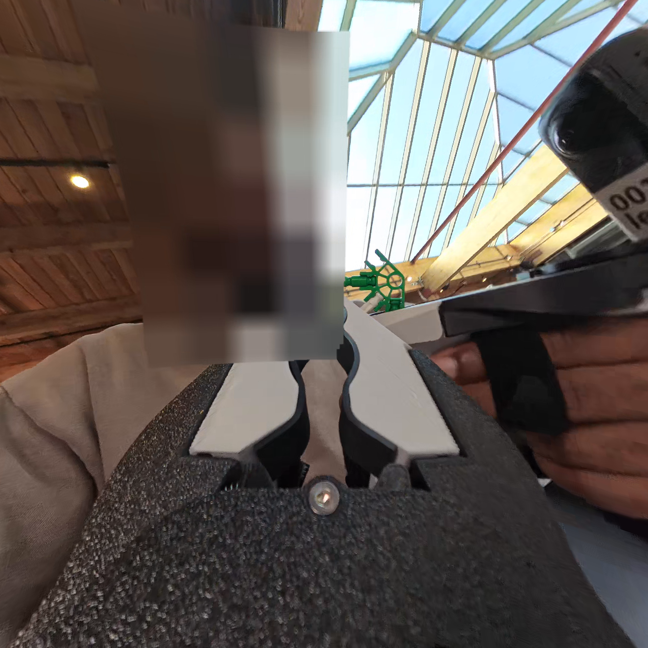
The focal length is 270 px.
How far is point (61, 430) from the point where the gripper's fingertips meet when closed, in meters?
0.228

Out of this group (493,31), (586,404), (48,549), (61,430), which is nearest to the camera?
(586,404)

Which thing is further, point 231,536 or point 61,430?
point 61,430

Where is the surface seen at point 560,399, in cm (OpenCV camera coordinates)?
(8.1, 2.6, 9.4)

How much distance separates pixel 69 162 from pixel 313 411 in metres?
3.099

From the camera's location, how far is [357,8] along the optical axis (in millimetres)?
3380

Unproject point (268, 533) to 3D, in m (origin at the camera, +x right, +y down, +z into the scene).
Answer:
(-0.010, 0.036, 0.047)

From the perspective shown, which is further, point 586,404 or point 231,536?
point 586,404

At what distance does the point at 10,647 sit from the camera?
0.464ft

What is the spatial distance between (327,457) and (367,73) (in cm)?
548.0

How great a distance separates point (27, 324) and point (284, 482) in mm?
4453

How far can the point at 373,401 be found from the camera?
0.251 ft

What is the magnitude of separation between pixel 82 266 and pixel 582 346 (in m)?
3.970

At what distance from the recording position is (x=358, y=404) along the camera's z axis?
0.248 feet

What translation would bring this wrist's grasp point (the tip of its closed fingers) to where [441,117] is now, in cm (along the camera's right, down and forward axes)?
(215.4, -374.7, 481.1)

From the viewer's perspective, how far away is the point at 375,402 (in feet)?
0.250

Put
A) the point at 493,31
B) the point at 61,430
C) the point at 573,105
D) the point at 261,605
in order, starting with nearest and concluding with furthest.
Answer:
the point at 261,605 < the point at 573,105 < the point at 61,430 < the point at 493,31

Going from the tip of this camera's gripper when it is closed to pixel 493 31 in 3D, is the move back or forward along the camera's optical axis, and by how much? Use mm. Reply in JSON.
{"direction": "forward", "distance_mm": 4108}

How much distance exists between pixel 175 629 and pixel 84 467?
24.2 centimetres

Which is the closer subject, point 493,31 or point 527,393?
point 527,393

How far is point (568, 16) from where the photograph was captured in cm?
413.2

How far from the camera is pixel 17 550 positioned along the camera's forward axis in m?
0.161

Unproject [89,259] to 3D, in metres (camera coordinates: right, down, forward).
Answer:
(-2.496, -0.692, 2.895)

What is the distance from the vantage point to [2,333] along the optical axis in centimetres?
295.7

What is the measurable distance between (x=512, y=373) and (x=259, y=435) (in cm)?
9.3

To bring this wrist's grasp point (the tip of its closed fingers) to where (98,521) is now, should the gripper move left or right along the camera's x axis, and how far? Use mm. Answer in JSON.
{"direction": "left", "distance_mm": 43}

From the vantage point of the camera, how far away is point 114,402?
0.760ft
